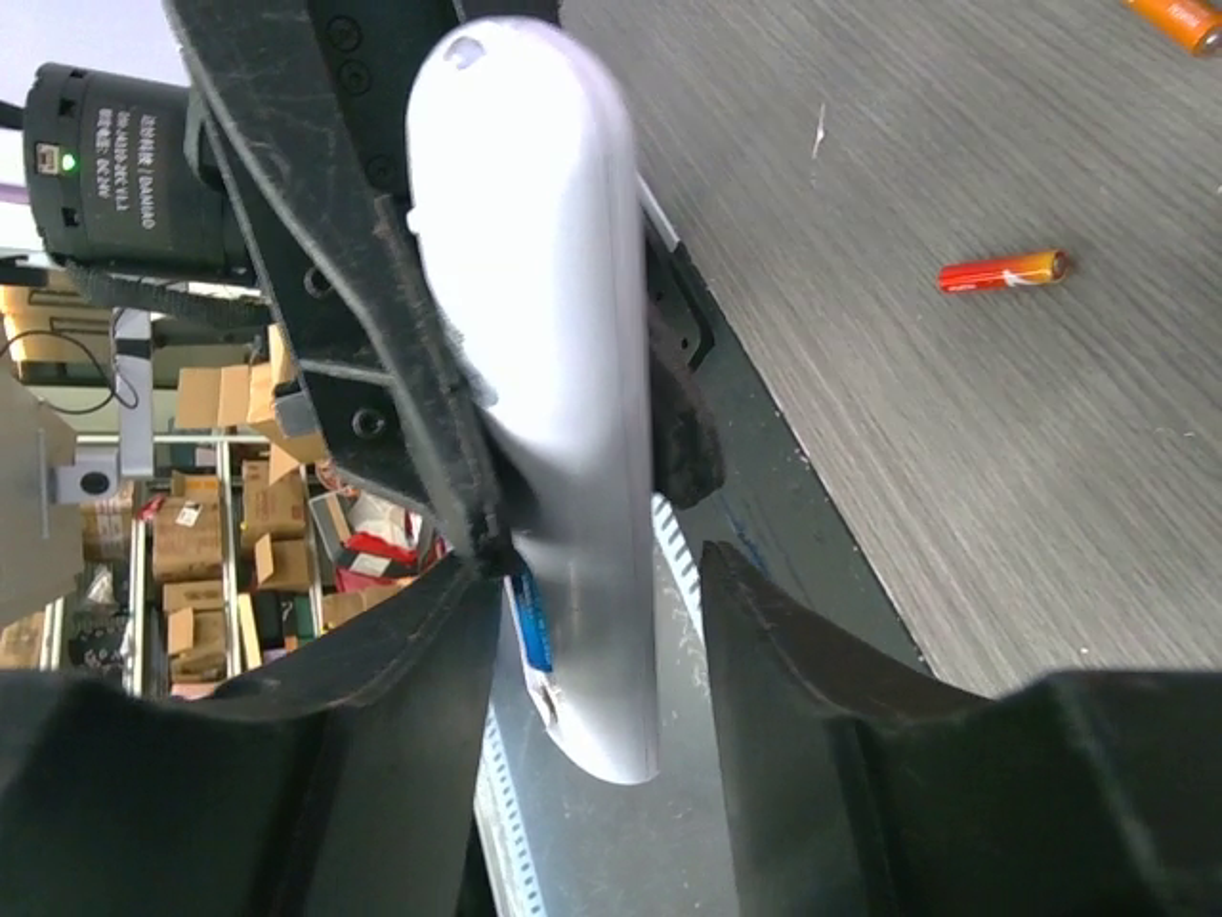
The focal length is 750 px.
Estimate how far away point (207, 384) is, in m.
2.98
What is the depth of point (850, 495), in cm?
32.4
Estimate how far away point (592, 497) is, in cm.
10.0
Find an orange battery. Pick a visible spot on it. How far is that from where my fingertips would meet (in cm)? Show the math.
Where the fingertips would meet: at (599, 548), depth ≈ 14.9 cm
Orange battery: at (1037, 268), depth ≈ 24.0 cm
Forward = object depth - fingertip depth = 24.0 - 14.9 = 9.1 cm
Right of the fingertips ≈ 14.0 cm
Down from the fingertips ≈ -7.9 cm
Distance = √(forward² + right² + down²) = √(9.1² + 14.0² + (-7.9)²) = 18.5 cm
